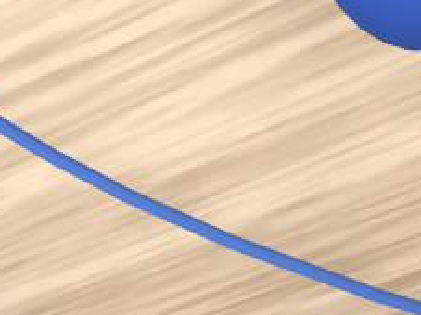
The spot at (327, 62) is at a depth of 23 cm.
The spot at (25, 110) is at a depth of 23 cm.
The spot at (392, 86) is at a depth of 23 cm.
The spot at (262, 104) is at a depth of 23 cm.
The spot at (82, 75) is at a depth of 23 cm.
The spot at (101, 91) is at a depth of 23 cm.
